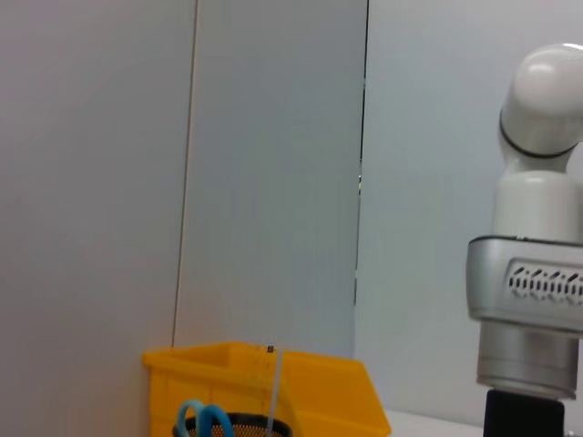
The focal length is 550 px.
Give the range difference of the surface at (404, 89) relative to the yellow bin near (310, 387). (in millimeters) Roughly is fine. Use a full sentence. Seen from the camera, the surface at (404, 89) lies further off than the yellow bin near (310, 387) by about 330mm.
I want the one farther from the camera, the surface at (140, 297) or the surface at (444, 395). Use a full sentence. Comparing how far the surface at (140, 297) and the surface at (444, 395) are from the camera, the farther is the surface at (444, 395).
how far away is the yellow bin near (310, 387) from the surface at (356, 122)
(in millimeters) Roughly is fine. Use a full sentence. The direct distance between the surface at (356, 122) and the yellow bin near (310, 387) works out to 501mm.
I want to know how far the surface at (155, 171) is from the camera. (in millimeters) Roughly is fine. Use a full sentence. From the lens, the surface at (155, 171) is about 585mm away.
Give me the depth of the surface at (155, 387). (in millimeters) Roughly is fine. Use a full sentence. The distance between the lens and the surface at (155, 387) is 565mm.
Please tell me the depth of the surface at (408, 119) as seen from the camera. (in millimeters) Roughly is fine. Use a full sentence. The distance from the camera to the surface at (408, 119) is 922mm.
